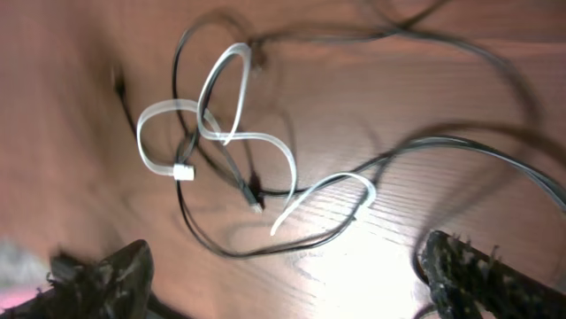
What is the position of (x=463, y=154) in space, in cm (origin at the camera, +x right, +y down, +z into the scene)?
(15.4, -0.3, 23.9)

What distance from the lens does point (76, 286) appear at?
0.06 metres

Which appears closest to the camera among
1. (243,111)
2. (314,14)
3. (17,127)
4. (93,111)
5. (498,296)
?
(498,296)

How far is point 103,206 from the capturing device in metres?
0.50

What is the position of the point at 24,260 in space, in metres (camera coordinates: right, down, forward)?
(-0.631, 0.250, 0.701)

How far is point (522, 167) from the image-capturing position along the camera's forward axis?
0.22 m

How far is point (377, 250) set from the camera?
0.944 ft

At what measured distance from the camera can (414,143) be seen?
0.836 feet

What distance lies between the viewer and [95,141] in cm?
47.4

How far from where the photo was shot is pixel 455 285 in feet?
0.25

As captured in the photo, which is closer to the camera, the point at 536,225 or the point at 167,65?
the point at 536,225

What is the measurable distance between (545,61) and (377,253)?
20.8 centimetres

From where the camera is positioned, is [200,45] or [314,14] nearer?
[314,14]

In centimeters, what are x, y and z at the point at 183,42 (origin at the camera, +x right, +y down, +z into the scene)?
(-11.9, -14.3, 35.3)

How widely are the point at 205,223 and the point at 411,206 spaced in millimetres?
260

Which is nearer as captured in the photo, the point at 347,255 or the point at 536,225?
the point at 536,225

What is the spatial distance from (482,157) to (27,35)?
2.332 feet

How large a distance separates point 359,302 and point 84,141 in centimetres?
49.5

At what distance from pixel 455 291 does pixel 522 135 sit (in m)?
0.20

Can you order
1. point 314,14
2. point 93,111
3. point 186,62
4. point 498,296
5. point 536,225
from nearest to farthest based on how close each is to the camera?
point 498,296 < point 536,225 < point 314,14 < point 186,62 < point 93,111

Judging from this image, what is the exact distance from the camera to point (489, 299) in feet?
0.21

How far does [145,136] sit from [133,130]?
0.03 meters

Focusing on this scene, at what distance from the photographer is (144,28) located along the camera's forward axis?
37.9cm
